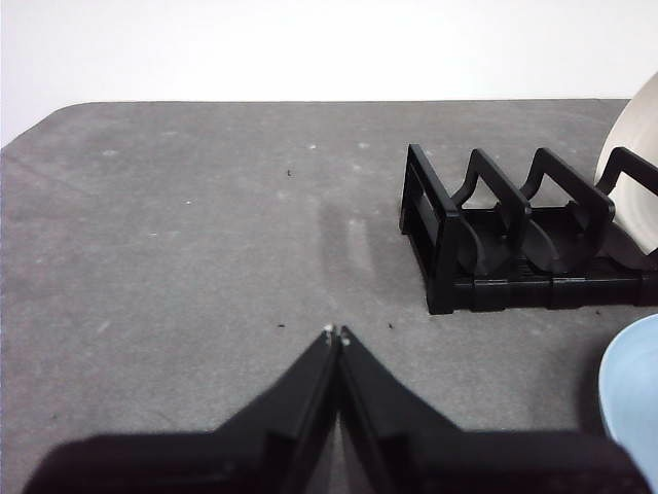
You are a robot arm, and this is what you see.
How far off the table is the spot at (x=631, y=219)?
31 millimeters.

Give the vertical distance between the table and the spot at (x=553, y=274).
21 millimeters.

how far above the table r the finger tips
116 millimeters.

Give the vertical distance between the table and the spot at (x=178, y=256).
0 millimeters.

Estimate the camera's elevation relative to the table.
211 millimeters.

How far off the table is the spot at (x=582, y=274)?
20 millimeters.

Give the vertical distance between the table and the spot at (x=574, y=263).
28 millimeters.

